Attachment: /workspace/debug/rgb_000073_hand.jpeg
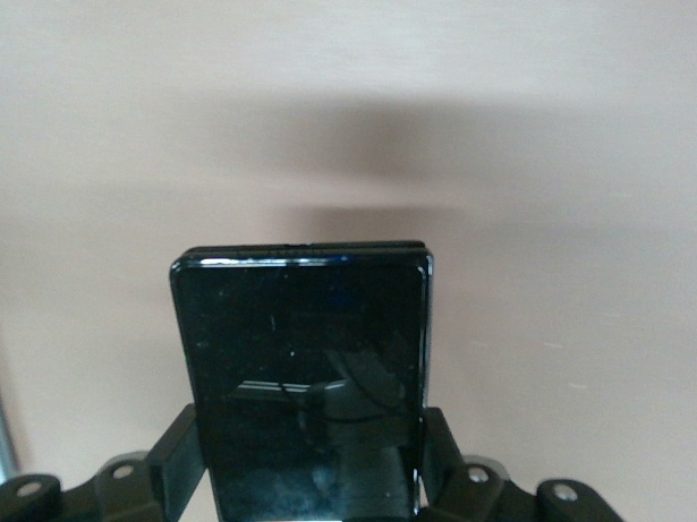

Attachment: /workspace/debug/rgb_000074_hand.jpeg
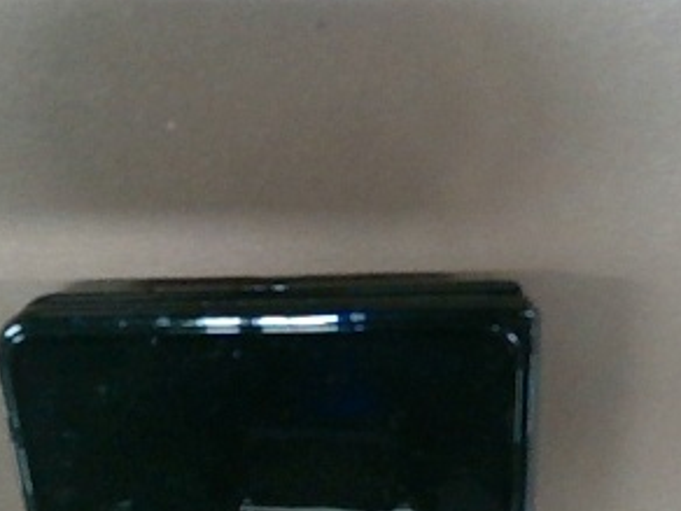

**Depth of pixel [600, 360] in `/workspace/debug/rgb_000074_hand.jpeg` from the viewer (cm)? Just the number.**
12.9

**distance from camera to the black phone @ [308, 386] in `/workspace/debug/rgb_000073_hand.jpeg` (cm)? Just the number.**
12.9

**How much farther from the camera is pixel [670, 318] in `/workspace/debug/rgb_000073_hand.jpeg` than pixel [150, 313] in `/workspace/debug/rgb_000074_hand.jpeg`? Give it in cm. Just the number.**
10.1

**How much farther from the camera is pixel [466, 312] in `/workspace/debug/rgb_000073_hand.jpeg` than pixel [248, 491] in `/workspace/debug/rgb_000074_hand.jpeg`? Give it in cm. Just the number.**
10.7

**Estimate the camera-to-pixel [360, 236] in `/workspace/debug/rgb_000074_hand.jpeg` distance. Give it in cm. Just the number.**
12.6

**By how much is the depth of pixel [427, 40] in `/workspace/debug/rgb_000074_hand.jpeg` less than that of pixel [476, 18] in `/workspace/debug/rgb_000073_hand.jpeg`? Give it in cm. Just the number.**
6.2

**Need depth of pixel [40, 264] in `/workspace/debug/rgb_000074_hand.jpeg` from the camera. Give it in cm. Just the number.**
13.1

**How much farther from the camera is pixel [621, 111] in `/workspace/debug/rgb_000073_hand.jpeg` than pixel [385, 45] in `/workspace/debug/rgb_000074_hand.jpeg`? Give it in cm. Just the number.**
6.7

